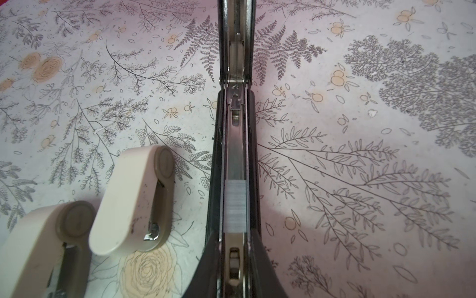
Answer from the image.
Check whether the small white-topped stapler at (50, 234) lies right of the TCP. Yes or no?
no
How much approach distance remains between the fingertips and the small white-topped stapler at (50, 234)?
0.3 in
